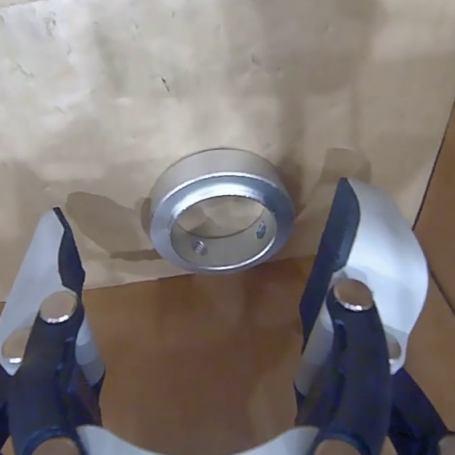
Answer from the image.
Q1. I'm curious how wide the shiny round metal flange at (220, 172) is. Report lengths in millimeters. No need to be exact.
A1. The width of the shiny round metal flange at (220, 172) is 48mm.

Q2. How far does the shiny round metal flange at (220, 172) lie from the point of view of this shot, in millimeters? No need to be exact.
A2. The distance between the lens and the shiny round metal flange at (220, 172) is 124mm.

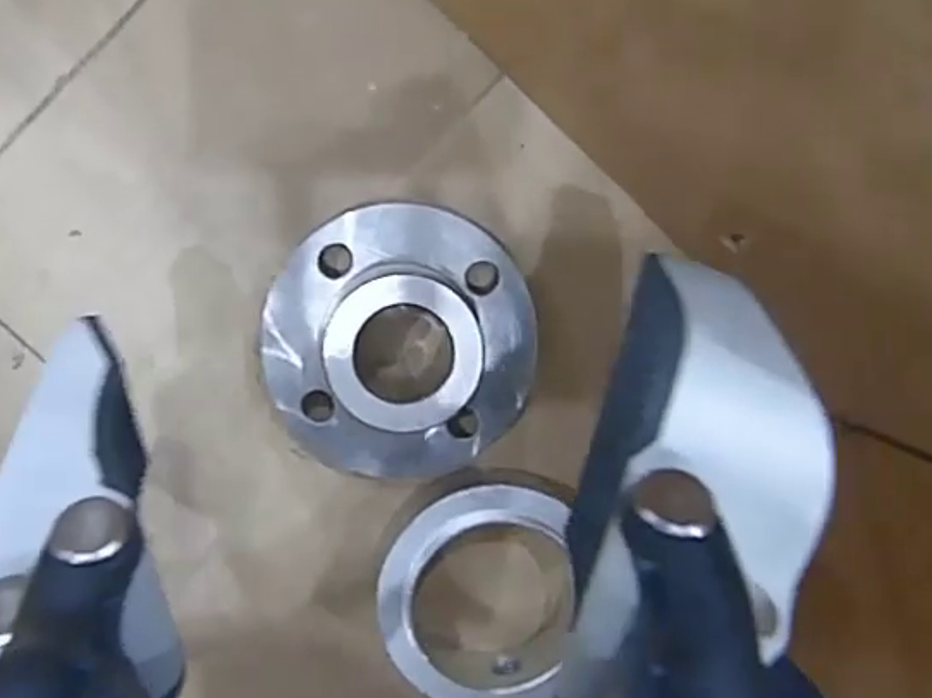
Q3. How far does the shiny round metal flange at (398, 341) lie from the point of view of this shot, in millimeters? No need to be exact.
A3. The distance between the lens and the shiny round metal flange at (398, 341) is 180mm.

